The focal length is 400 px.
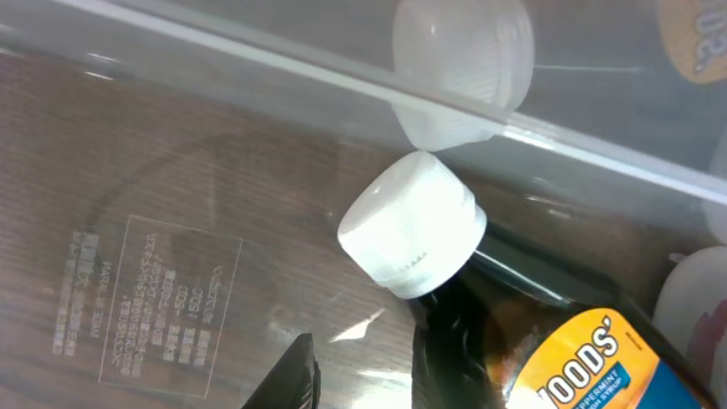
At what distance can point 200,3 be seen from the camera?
3.90 inches

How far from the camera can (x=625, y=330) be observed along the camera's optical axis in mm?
95

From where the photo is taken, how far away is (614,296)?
0.10m

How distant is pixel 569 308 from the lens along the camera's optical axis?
0.311 feet

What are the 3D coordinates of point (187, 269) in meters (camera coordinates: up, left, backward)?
(-0.018, 0.049, -0.110)

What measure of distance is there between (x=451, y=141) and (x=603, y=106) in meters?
0.05

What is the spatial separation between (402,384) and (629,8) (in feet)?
0.43

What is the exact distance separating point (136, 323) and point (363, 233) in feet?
0.23

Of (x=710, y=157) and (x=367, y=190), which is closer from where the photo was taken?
(x=367, y=190)

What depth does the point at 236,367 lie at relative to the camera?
0.384 feet

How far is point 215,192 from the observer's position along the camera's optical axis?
0.11 meters

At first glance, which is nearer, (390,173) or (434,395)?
(434,395)

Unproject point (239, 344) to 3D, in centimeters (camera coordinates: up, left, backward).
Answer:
(-4.1, 3.6, -11.6)

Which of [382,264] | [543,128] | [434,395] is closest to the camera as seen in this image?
[434,395]

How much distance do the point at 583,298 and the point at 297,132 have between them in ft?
0.27

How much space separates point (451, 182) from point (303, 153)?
0.136 ft

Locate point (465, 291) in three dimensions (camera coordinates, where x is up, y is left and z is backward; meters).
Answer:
(-0.021, -0.025, -0.098)

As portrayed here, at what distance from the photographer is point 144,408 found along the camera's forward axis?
11.4cm

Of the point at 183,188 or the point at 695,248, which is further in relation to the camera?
the point at 695,248

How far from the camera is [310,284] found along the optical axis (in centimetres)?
11.7

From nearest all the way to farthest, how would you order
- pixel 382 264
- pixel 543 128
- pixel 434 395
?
pixel 434 395
pixel 382 264
pixel 543 128

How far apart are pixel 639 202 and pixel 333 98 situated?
103 millimetres

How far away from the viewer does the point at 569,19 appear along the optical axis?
0.379 feet
